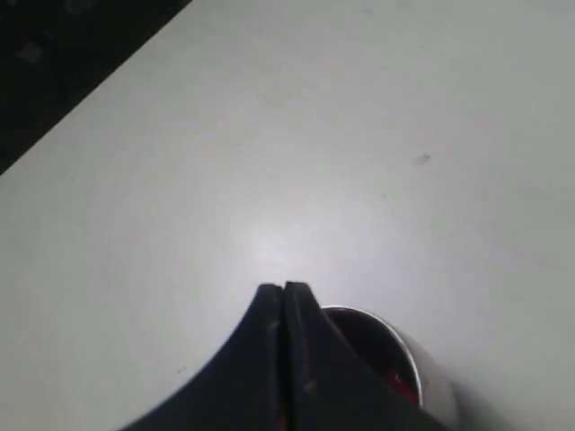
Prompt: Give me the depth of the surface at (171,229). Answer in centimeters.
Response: Roughly 36.0 centimeters.

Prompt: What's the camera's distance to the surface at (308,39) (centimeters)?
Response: Roughly 40.9 centimeters from the viewpoint.

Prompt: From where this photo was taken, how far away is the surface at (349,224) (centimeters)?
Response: Close to 28.5 centimeters.

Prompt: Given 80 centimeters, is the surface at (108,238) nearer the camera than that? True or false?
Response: true

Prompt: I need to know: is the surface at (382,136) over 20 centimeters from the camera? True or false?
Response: true

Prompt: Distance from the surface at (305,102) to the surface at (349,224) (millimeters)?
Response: Looks like 127 millimeters.

